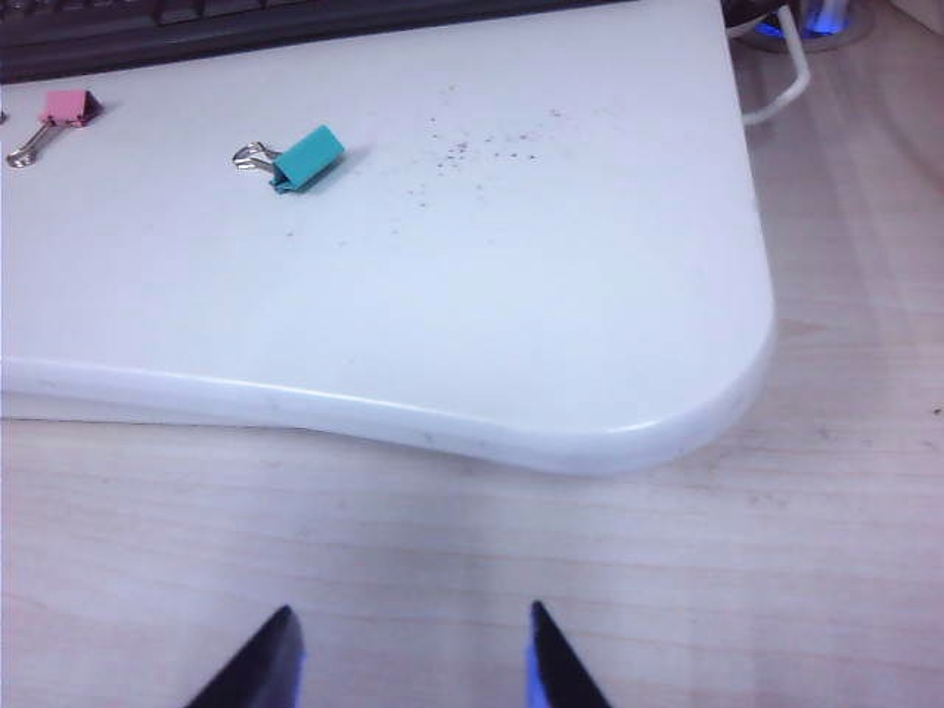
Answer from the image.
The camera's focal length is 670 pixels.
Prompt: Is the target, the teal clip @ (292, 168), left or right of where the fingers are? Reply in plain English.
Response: In the photo, the teal clip @ (292, 168) is found to the left of the gripper.

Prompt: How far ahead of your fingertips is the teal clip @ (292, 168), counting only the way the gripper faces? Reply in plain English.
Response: The fingertips would draw even with the teal clip @ (292, 168) after a forward move of 0.173 m.

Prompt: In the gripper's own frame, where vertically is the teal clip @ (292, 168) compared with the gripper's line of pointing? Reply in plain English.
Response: Measured in the wrist cam image, the teal clip @ (292, 168)'s vertical distance from the end effector's aim line is 0.013 m up.

